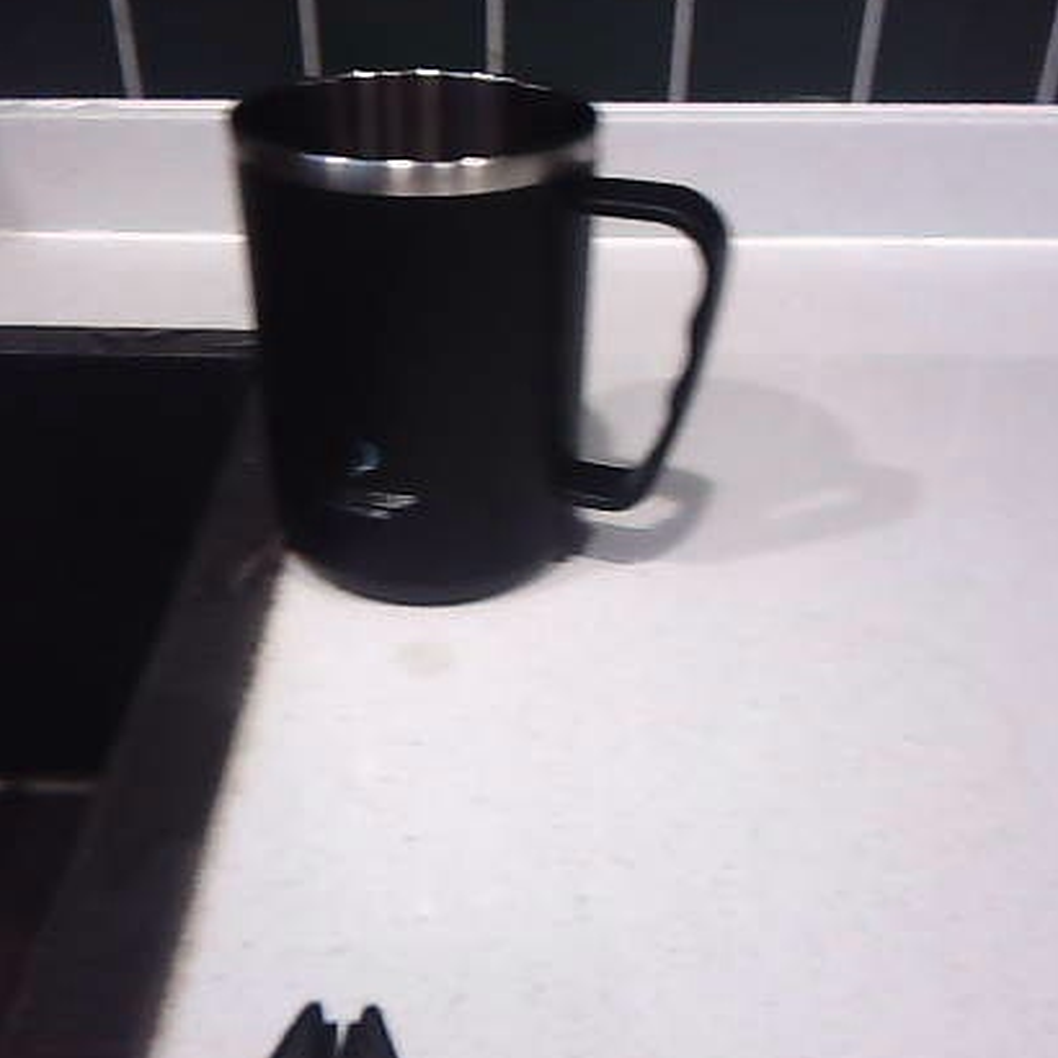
Input: How wide must the gripper open to fit around the mug at (424, 207), in cm?
Output: 10.6 centimetres
